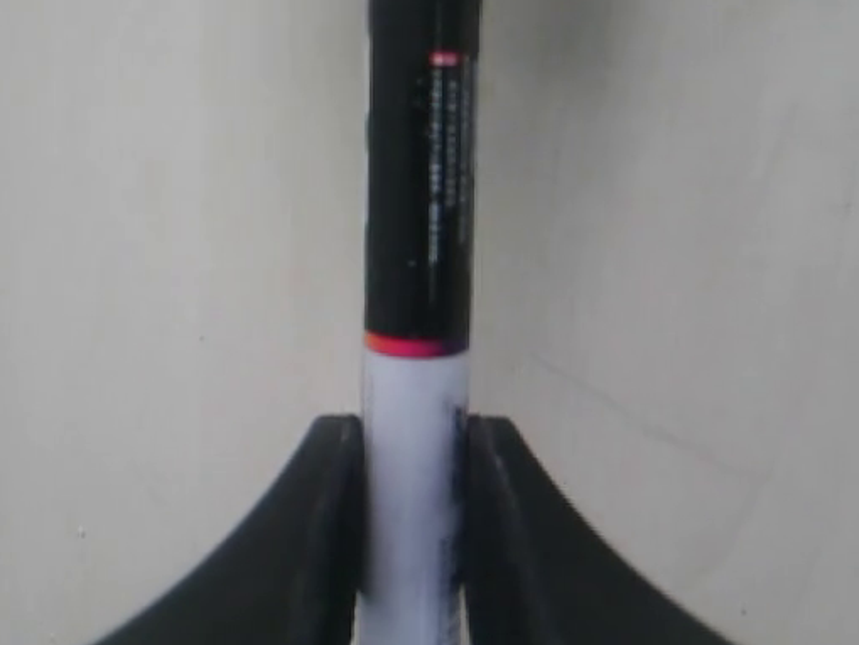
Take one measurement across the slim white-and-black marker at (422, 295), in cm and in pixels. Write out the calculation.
Actual size ~ 1.3 cm
Edge pixels: (367, 294), (470, 296)
Size in pixels = sqrt((470 - 367)**2 + (296 - 294)**2) = 103 px
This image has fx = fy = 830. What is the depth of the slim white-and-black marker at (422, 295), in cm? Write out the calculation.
Depth = focal length * actual size / size in pixels = 830 * 1.3 / 103 = 10.5 cm
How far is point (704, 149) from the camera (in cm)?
13.2
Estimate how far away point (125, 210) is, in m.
0.183
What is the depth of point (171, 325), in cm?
18.2
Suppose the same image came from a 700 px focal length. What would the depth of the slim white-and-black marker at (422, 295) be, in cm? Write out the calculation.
Depth = focal length * actual size / size in pixels = 700 * 1.3 / 103 = 8.8 cm
